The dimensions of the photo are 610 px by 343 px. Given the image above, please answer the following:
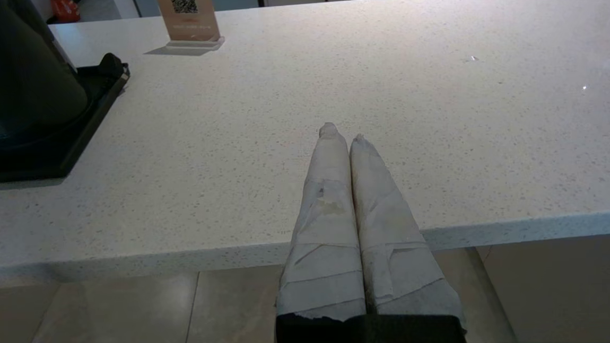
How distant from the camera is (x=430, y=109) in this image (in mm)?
432

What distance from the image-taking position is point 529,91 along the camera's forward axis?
44.5 cm

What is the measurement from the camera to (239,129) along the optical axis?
0.433m

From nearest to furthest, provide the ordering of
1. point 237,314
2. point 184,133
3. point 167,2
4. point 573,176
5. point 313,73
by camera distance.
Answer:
point 573,176 → point 184,133 → point 313,73 → point 167,2 → point 237,314

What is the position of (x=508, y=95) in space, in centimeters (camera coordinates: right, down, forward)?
(27.0, -10.1, 44.2)

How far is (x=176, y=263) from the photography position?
12.67 inches

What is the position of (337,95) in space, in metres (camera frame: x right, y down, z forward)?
(0.044, -0.103, 0.469)

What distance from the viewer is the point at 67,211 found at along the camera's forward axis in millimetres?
359

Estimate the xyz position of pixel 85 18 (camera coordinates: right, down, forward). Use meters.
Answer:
(-1.972, -1.377, 3.156)

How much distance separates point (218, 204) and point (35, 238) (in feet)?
0.572

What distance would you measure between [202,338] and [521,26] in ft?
3.848

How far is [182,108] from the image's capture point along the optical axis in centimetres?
47.7

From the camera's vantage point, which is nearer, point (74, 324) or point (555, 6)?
point (555, 6)

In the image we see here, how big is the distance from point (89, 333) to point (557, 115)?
4.568 feet

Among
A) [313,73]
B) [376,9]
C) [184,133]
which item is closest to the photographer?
[184,133]

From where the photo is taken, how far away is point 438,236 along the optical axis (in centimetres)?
31.7

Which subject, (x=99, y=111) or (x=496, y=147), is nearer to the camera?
(x=496, y=147)

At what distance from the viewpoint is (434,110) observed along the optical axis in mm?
430

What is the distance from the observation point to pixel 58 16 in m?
3.121

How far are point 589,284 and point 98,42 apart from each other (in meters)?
1.112

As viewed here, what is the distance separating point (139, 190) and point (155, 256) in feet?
0.294

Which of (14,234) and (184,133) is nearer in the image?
(14,234)

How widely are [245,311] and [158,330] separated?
0.938ft
